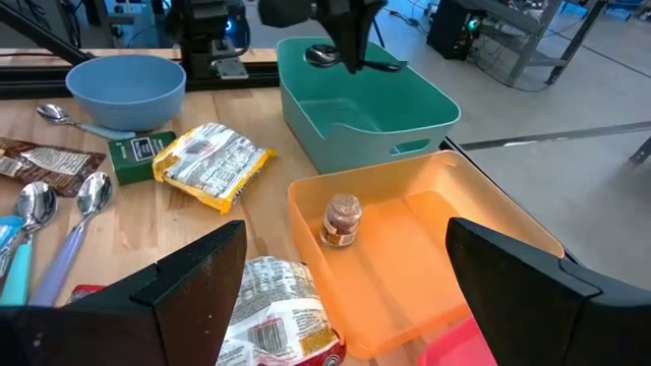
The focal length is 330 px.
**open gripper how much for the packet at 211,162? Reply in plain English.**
10.6cm, roughly.

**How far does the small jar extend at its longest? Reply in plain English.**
About 6.4cm.

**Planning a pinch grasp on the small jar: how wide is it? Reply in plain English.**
Best guess: 3.8cm.

